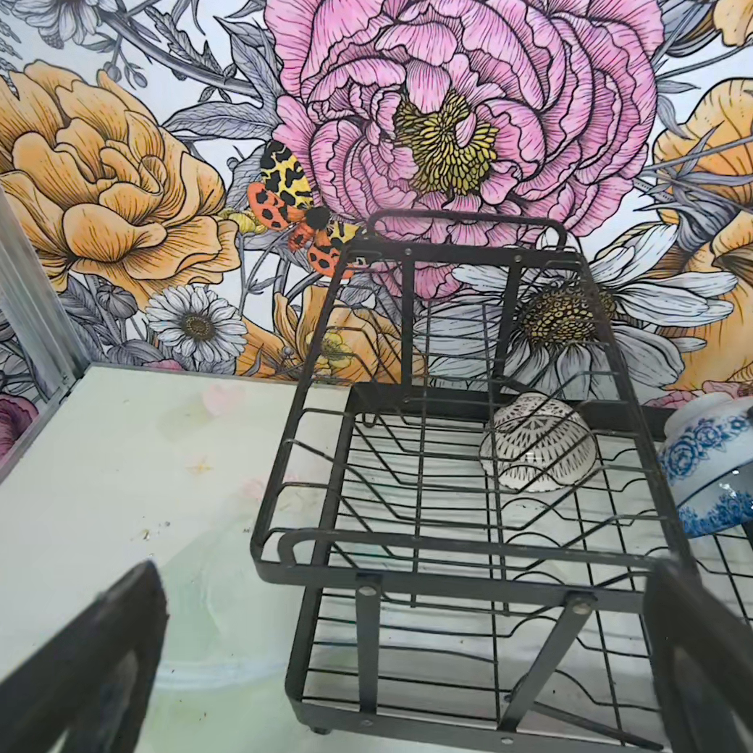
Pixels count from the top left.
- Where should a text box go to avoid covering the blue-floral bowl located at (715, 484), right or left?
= left
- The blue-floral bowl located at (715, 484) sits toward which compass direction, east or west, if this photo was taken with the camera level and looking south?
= west
